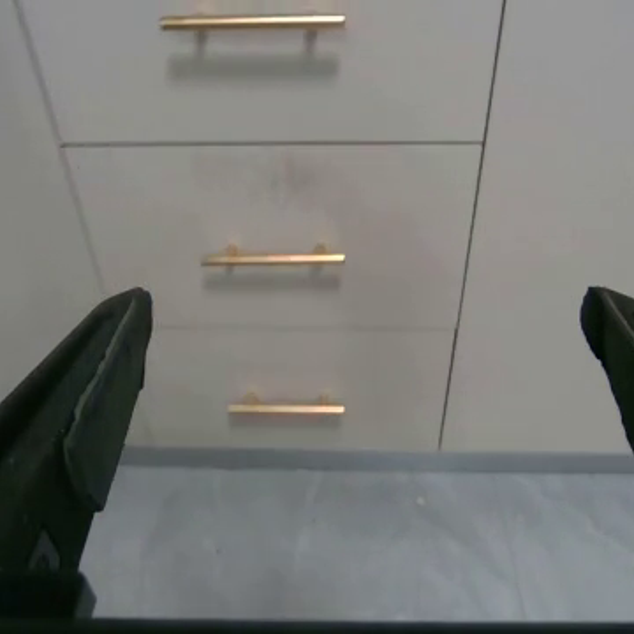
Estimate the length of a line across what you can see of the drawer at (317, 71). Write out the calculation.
Real span ≈ 40.1 cm
Endpoints: (43, 71), (492, 71)
Span in the image = 492 - 43 = 449 px
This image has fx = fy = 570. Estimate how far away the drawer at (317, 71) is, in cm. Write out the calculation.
Depth = focal length × real span / span in the image = 570 × 40.1 / 449 = 50.9 cm
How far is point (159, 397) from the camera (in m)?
0.787
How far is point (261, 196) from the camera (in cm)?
58.3
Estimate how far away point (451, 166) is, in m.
0.561
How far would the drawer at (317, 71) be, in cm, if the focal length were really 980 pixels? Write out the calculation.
Depth = focal length × real span / span in the image = 980 × 40.1 / 449 = 87.5 cm
